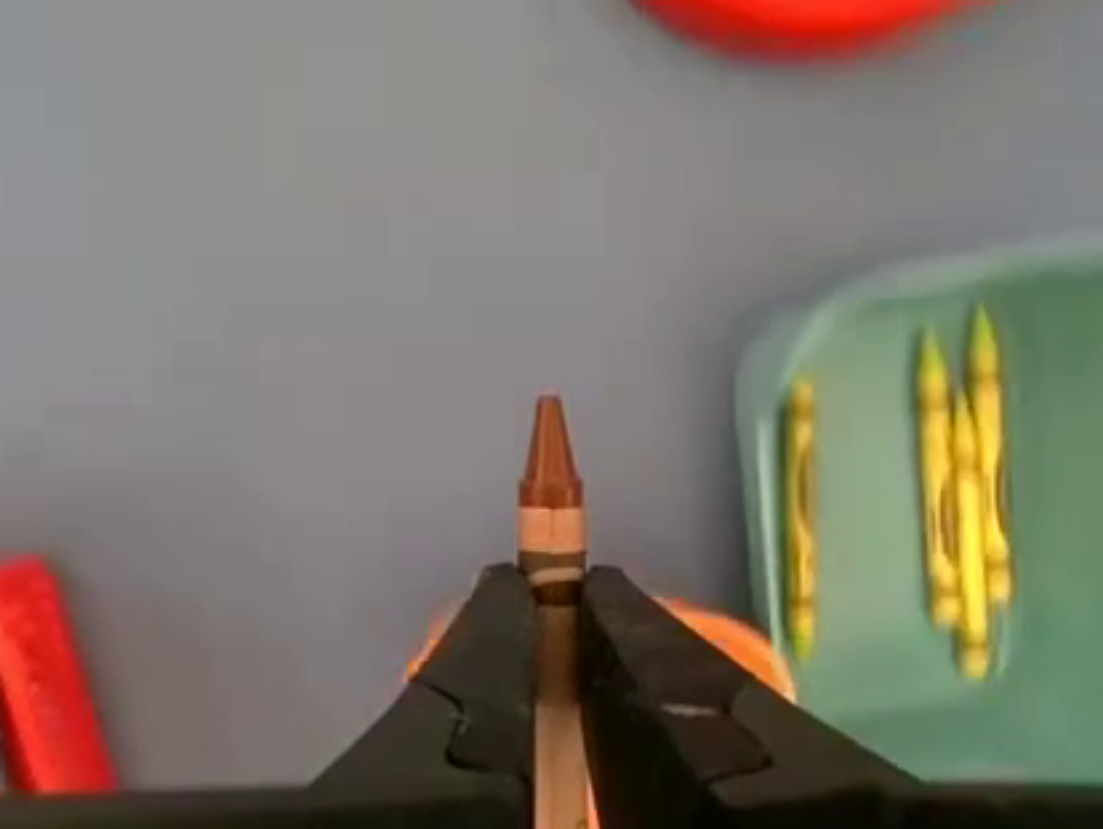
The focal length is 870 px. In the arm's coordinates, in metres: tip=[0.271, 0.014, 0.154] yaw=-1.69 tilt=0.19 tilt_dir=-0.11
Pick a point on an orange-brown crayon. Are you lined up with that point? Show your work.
Orange-brown crayon: pixel (547, 494)
Spot straight below the gripper: (507, 458)
Gap right in the picture: about -0.001 m
Gap up in the picture: about 0.018 m (as if seen from straight overhead; perspective puts the point's pixel below the landing spot)
Picture right, in the arm's axes = (cos(yaw), sin(yaw)) = (cos(-1.69), sin(-1.69)) = (-0.119, -0.993)
Picture up, in the arm's axes = (-sin(yaw), cos(yaw)) = (0.993, -0.119)
Move = gap right * picture right + gap up * picture up = -0.001 * (-0.119, -0.993) + 0.018 * (0.993, -0.119) = (0.018, -0.001) m
Goal = tip + move = (0.271, 0.014) + (0.018, -0.001) = (0.289, 0.013) m
Length of the move = sqrt(0.018^2 + (-0.001)^2) = 0.018 m
Lined up (within 0.02 m)? 0.018 < 0.02, so yes
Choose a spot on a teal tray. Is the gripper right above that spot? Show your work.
Teal tray: pixel (979, 507)
Spot straight below the gripper: (507, 458)
Gap right in the picture: about 0.146 m
Gap up in the picture: about -0.015 m
Picture right, in the arm's axes = (cos(yaw), sin(yaw)) = (cos(-1.69), sin(-1.69)) = (-0.119, -0.993)
Picture up, in the arm's axes = (-sin(yaw), cos(yaw)) = (0.993, -0.119)
Move = gap right * picture right + gap up * picture up = 0.146 * (-0.119, -0.993) + (-0.015) * (0.993, -0.119) = (-0.032, -0.143) m
Goal = tip + move = (0.271, 0.014) + (-0.032, -0.143) = (0.239, -0.129) m
Length of the move = sqrt((-0.032)^2 + (-0.143)^2) = 0.147 m
Lined up (within 0.02 m)? 0.147 >= 0.02, so no
